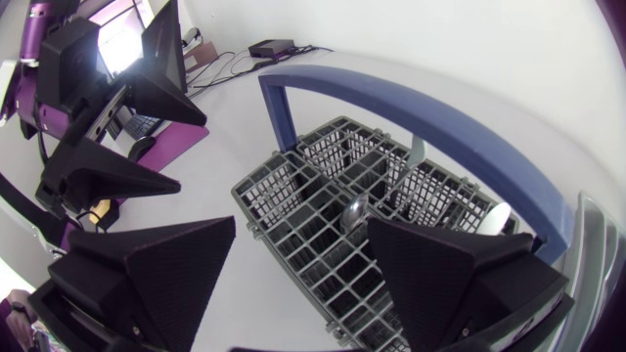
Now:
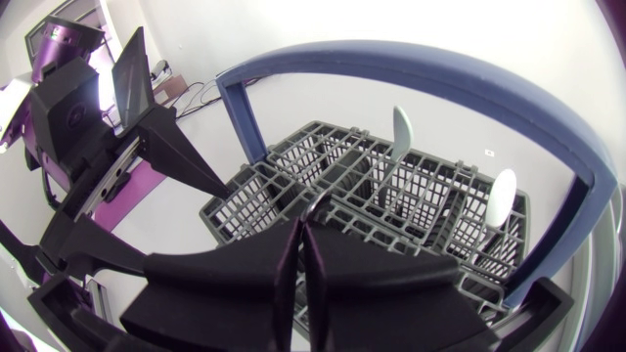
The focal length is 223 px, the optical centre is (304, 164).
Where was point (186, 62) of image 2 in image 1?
[217, 30]
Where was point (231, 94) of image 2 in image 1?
[272, 91]
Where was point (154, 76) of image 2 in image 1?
[185, 43]
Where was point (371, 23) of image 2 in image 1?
[407, 17]
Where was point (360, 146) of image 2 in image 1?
[381, 147]
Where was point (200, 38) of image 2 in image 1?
[233, 9]
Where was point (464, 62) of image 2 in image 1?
[467, 131]
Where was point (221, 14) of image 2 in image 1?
out of view
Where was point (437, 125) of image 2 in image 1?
hidden
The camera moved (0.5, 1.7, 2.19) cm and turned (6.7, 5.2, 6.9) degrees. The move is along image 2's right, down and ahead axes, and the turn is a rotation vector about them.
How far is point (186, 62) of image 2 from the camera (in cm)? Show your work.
Match in image 1: (217, 30)
Lens distortion: too large to triangulate
Depth ≈ 152.7 cm
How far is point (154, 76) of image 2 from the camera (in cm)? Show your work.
Match in image 1: (185, 43)
Lens distortion: too large to triangulate
Depth ≈ 85.3 cm
